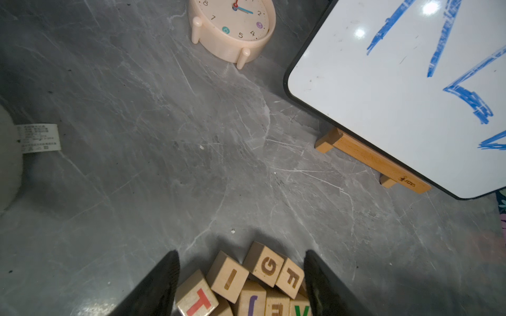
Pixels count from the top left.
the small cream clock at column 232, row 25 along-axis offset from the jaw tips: 229 millimetres.
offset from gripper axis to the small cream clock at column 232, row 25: 16 millimetres to the left and 131 millimetres up.
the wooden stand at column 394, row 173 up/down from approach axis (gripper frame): 51 millimetres down.
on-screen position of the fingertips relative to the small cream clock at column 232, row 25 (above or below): Below.
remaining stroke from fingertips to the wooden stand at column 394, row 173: 166 millimetres.
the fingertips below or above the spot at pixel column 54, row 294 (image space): Above.
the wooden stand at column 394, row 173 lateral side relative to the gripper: Right.
